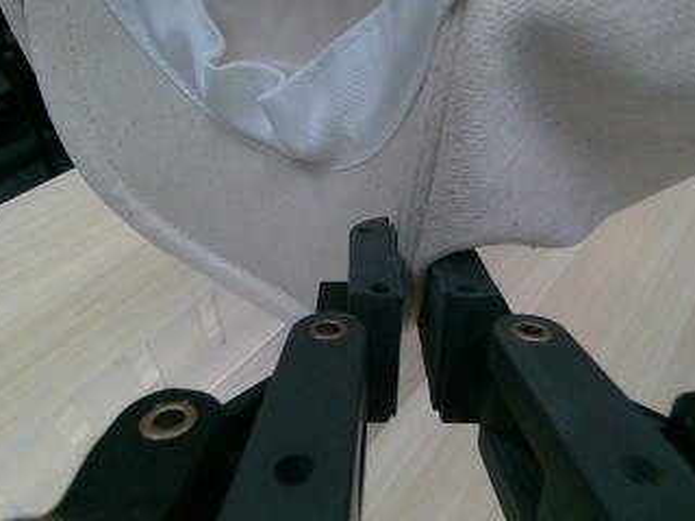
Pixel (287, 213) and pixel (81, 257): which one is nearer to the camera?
Pixel (287, 213).
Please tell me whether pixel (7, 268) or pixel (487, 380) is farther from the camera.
Pixel (7, 268).
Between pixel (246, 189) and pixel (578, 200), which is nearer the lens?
Pixel (578, 200).
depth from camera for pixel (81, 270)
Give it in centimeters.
36.1 centimeters.
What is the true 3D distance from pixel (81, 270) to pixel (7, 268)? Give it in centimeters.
5.8 centimeters.
